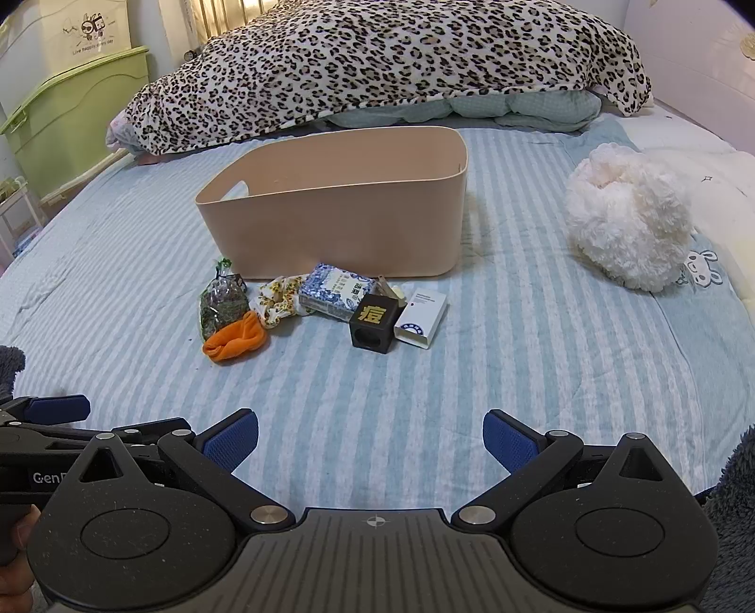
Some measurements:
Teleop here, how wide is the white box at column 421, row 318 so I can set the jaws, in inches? Probably around 1.4 in.
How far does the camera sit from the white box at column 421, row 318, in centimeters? 31.3 cm.
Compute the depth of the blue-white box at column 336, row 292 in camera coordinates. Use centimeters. Estimated at 33.1 cm.
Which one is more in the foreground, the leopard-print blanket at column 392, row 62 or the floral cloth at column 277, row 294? The floral cloth is nearer the lens.
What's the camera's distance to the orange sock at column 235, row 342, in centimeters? 31.2 cm or so.
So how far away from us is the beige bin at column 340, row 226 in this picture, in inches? I'd estimate 12.7 in.
